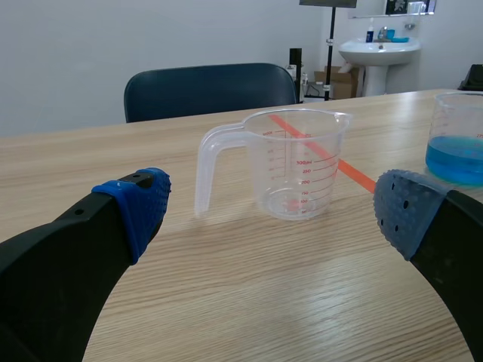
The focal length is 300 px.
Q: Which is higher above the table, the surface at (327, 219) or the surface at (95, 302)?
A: the surface at (95, 302)
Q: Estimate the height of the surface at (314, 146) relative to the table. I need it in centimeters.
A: 7.8 centimeters
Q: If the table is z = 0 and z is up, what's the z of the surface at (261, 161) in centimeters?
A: 6.2 centimeters
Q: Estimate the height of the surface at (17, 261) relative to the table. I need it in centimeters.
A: 12.0 centimeters
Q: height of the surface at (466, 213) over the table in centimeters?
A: 11.4 centimeters
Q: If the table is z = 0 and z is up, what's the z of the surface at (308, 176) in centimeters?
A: 5.1 centimeters
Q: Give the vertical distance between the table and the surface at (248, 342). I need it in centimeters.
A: 0.0 centimeters
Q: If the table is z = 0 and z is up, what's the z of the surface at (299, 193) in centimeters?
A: 3.3 centimeters
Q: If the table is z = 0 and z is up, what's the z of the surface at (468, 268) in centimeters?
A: 10.0 centimeters
